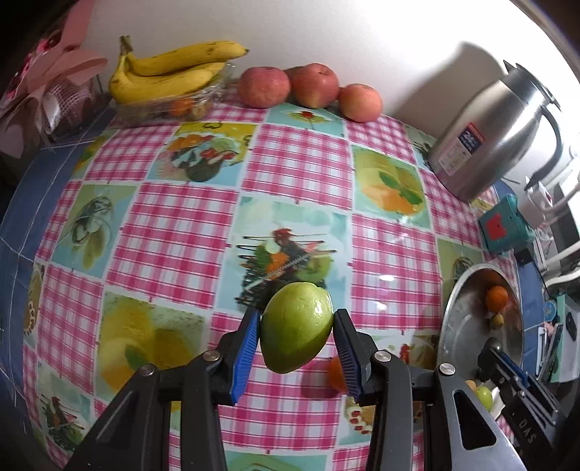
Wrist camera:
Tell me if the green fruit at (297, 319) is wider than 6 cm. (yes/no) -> no
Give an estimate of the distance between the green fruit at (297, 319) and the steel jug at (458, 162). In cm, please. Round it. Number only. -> 34
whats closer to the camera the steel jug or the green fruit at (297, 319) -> green fruit
